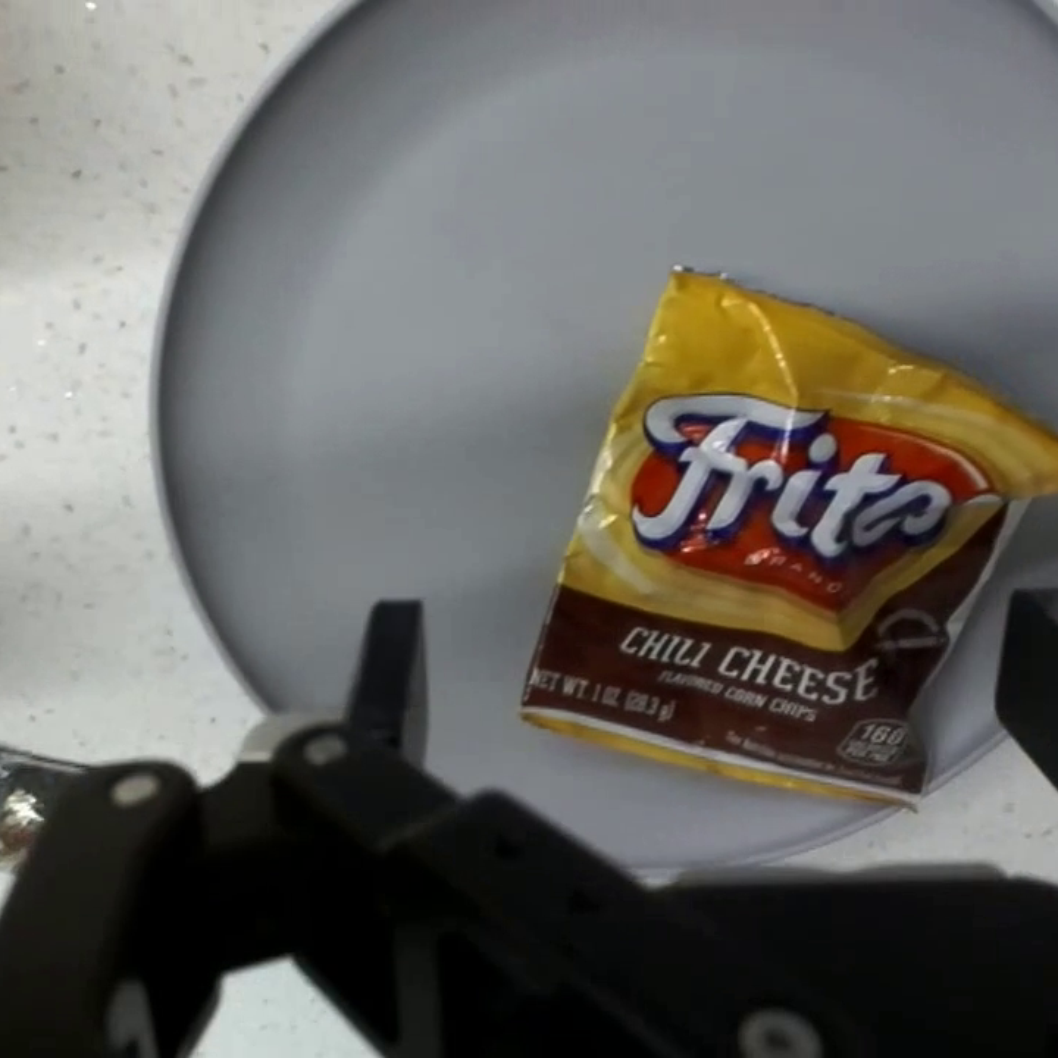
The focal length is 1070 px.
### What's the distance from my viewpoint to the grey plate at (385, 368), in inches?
11.0 inches.

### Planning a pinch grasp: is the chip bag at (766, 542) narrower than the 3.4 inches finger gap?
no

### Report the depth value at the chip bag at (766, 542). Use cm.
Roughly 28.0 centimetres.

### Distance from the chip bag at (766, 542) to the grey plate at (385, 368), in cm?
Estimated: 10.9 centimetres.

